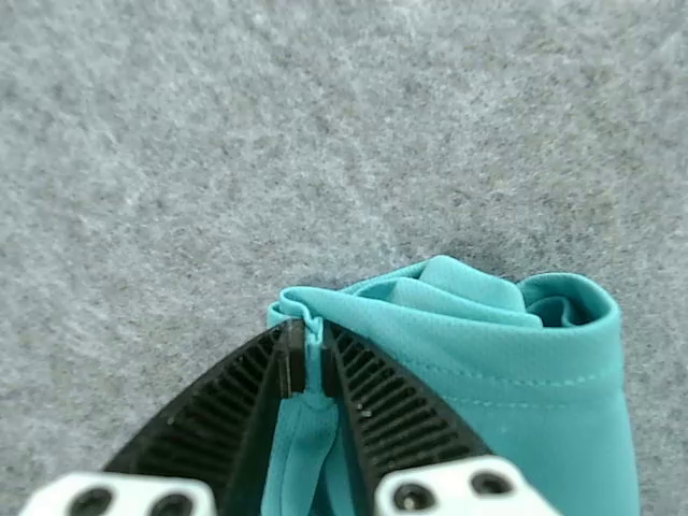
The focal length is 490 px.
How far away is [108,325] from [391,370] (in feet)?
0.253

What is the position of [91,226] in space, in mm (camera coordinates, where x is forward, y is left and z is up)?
(123, 60, 7)

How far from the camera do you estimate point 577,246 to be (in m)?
0.130

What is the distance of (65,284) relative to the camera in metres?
0.126

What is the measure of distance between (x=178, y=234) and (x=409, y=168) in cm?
6.1

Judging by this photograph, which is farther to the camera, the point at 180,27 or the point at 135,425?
the point at 135,425

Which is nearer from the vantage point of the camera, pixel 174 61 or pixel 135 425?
pixel 174 61

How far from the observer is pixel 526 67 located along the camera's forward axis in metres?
0.119

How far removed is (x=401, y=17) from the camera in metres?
0.115

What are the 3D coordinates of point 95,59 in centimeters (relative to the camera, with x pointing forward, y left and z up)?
(11.4, 5.5, 4.5)

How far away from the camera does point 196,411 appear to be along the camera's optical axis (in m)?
0.086

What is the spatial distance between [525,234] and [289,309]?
0.212 ft

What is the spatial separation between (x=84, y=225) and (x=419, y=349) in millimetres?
88

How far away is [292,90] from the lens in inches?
4.63

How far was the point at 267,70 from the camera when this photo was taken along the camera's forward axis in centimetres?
11.6

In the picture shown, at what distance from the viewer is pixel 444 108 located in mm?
120

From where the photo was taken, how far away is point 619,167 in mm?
126

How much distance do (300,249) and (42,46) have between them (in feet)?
0.250

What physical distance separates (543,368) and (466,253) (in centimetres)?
3.4

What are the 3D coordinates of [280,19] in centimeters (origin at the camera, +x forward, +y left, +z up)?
(11.4, 1.2, 5.4)
